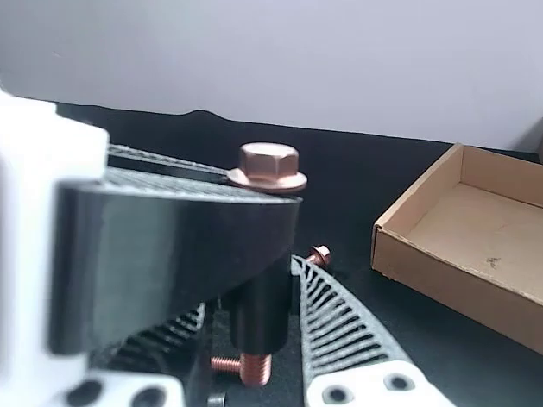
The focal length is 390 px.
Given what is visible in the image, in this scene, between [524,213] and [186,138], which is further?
[186,138]

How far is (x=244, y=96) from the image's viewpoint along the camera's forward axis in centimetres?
50.3

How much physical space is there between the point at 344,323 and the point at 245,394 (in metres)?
0.147

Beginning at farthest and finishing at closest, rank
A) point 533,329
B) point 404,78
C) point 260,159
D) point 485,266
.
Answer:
point 404,78, point 485,266, point 533,329, point 260,159

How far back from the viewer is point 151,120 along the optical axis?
551mm

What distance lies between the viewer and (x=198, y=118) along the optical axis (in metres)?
0.543

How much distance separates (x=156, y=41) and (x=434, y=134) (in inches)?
14.30

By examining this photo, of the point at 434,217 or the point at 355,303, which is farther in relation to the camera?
the point at 434,217

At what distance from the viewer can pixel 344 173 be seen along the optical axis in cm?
40.3

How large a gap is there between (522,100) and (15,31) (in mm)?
684

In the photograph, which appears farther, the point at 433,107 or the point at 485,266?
the point at 433,107

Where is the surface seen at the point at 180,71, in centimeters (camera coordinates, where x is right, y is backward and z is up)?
(-12.0, -51.8, 17.6)

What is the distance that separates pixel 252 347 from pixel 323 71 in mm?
384

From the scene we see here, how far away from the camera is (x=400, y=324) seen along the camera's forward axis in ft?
0.817

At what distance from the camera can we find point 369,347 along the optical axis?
8.9 cm

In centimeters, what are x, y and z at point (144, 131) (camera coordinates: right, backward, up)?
(-16.9, -52.1, 9.6)

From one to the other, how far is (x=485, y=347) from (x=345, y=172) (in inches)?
8.43

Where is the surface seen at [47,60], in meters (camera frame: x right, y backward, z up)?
(-0.343, -0.596, 0.219)

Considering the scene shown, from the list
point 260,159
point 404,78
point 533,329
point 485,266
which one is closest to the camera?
point 260,159

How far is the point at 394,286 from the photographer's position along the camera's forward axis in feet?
0.899

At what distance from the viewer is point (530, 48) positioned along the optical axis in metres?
0.362

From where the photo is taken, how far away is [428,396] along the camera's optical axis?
7.4cm
